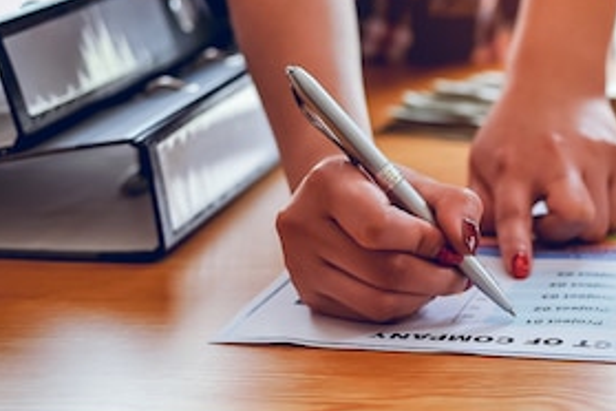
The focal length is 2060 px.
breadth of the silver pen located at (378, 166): 10 mm.
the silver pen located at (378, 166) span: 130 mm.
